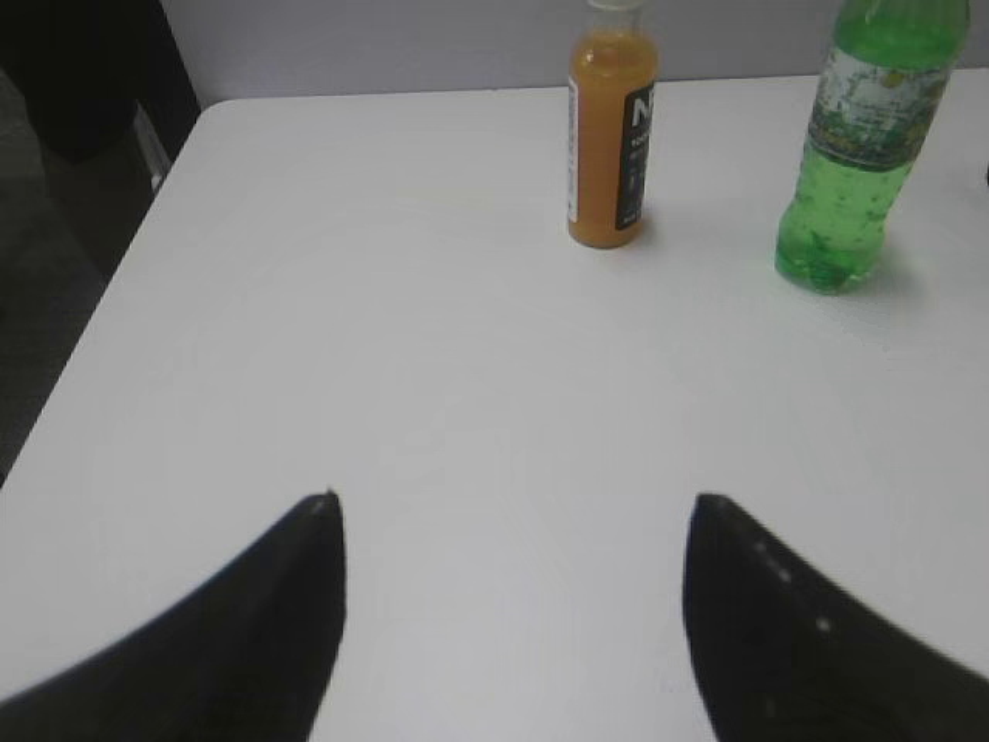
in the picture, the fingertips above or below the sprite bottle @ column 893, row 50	below
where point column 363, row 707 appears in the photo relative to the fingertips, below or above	below
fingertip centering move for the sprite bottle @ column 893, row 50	17.4 cm to the right, then 7.8 cm up
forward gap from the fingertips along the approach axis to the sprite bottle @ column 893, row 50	27.0 cm
